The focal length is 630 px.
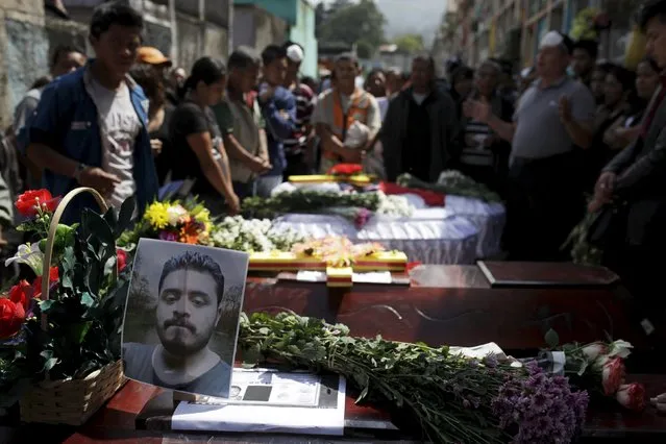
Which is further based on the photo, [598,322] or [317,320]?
[598,322]

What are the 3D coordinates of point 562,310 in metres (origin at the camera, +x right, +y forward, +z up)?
(0.88, 2.42, -0.34)

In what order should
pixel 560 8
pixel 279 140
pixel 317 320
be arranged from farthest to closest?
pixel 560 8, pixel 279 140, pixel 317 320

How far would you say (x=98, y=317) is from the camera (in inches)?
60.8

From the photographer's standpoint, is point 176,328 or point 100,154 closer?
point 176,328

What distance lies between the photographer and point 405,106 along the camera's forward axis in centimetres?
556

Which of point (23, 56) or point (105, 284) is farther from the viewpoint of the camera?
point (23, 56)

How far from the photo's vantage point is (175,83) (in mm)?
5695

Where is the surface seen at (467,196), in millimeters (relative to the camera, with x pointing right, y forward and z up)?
(941, 4441, 179)

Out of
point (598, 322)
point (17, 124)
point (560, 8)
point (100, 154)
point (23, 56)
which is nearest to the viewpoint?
point (598, 322)

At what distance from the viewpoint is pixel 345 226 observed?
3785 millimetres

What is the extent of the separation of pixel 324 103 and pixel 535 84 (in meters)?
1.72

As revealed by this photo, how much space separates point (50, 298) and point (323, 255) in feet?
4.70

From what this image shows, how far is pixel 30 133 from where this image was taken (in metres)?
2.76

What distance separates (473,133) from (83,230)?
4.62 m

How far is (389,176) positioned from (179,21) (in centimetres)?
447

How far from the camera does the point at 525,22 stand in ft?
61.8

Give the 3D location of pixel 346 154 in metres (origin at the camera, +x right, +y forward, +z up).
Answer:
(0.12, 5.41, 0.57)

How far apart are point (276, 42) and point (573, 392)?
15961 millimetres

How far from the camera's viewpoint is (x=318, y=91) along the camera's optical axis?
9.47 meters

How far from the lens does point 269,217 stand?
3.94m

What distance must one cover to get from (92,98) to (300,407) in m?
1.91

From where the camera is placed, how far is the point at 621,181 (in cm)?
295
